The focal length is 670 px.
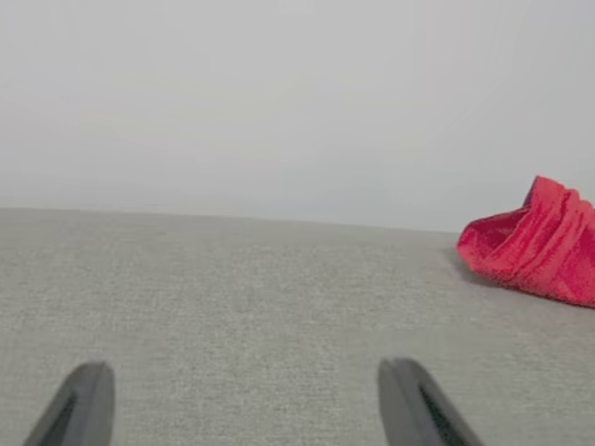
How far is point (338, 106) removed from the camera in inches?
22.80

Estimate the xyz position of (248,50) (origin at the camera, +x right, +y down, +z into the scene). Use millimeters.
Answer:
(-41, -138, 549)

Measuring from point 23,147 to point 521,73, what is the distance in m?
0.429

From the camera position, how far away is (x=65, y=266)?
38.6 cm

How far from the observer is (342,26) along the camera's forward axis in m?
0.549

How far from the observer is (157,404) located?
28.4cm

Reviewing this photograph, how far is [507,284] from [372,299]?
90 millimetres

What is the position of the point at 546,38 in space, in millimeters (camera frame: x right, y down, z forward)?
(204, -151, 578)

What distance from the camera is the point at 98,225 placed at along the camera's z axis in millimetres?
437

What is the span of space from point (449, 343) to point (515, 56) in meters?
0.325

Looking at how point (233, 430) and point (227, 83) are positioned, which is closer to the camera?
point (233, 430)

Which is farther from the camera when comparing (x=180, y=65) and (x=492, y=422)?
(x=180, y=65)

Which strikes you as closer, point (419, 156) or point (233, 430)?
point (233, 430)

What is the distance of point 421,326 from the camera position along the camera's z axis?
1.182 feet

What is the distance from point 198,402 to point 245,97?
334mm

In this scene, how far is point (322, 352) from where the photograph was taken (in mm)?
330

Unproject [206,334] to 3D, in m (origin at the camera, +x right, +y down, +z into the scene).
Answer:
(-0.047, 0.057, 0.334)

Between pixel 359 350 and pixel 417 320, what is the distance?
4.8cm

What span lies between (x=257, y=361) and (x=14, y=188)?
0.366m

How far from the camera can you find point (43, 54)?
0.532 metres

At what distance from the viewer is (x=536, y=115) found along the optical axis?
0.607 m
